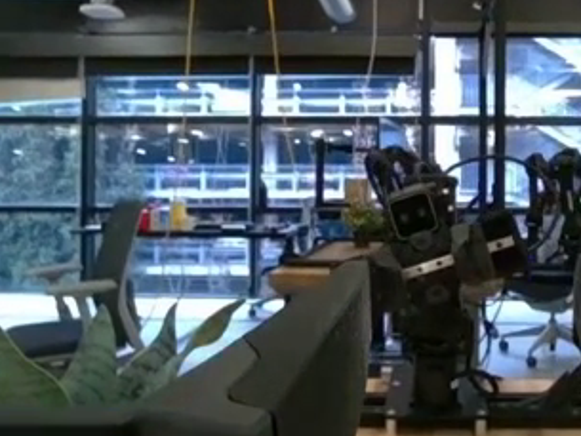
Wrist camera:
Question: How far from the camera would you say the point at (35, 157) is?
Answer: roughly 5.13 m

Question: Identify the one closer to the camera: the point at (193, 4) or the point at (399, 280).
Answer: the point at (399, 280)

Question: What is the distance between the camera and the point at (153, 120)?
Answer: roughly 4.99 m

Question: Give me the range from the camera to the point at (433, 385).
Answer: roughly 0.75 m

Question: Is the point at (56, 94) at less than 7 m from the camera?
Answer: yes

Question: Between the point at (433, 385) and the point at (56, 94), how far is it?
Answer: roughly 4.92 m

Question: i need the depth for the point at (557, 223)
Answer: roughly 2.46 m

